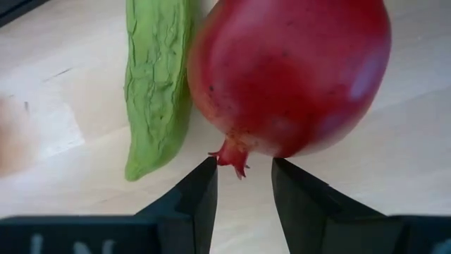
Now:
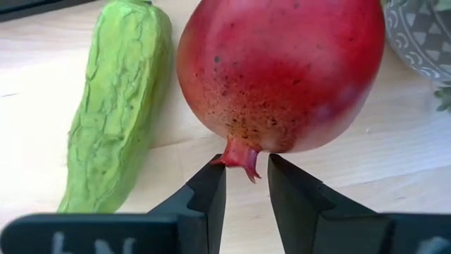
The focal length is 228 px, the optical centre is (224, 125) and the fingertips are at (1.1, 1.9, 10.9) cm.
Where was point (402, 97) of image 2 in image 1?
out of view
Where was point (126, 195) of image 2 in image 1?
[183, 138]
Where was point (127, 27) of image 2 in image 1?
out of view
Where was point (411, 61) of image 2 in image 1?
out of view
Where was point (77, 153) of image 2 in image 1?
[134, 104]
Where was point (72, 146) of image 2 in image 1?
[129, 98]
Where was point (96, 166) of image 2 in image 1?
[154, 112]
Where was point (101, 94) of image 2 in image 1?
[144, 45]
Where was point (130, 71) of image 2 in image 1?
[167, 18]
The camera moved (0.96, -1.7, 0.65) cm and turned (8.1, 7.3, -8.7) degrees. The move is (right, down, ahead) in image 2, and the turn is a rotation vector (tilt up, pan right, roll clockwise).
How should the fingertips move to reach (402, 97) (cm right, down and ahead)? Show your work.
Match in image 1: out of view, so can't triangulate
Estimated depth ≈ 13.8 cm
Right of the camera = (x − centre x) × depth ÷ focal length = (402 − 224) × 13.8 ÷ 228 = 10.8 cm
Down from the camera = (y − centre y) × depth ÷ focal length = (97 − 125) × 13.8 ÷ 228 = -1.7 cm
Offset = (right, down, depth) − fingertips = (10.8, -1.7, 13.8) − (1.1, 1.9, 10.9) = (9.7, -3.6, 2.9) cm
Would the fingertips close on that exact spot? no
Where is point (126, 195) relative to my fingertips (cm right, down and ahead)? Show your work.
Match in image 1: (183, 138)
Lens distortion: small
With the camera's turn undone = (183, 138) rotated by (-8.1, -7.3, 8.7) degrees = (147, 163)
Shift in y = 163 − 195 = -32 px
Pixels from centre = 163 − 125 = 38 px
Depth = (focal length × move down − pixels from centre × move ahead) ÷ shift = (228 × (-1.7) − 38 × 0.65) ÷ (-32) = (-387.6 − 24.7) ÷ (-32) = -412.3 ÷ (-32) = 12.9 cm
Right of the camera = (x − centre x) × depth ÷ focal length = (126 − 224) × 12.9 ÷ 228 = -5.5 cm
Down from the camera = (y − centre y) × depth ÷ focal length = (195 − 125) × 12.9 ÷ 228 = 4.0 cm
Offset = (right, down, depth) − fingertips = (-5.5, 4.0, 12.9) − (1.1, 1.9, 10.9) = (-6.6, 2.1, 2.0) cm
Would the fingertips close on that exact spot? no
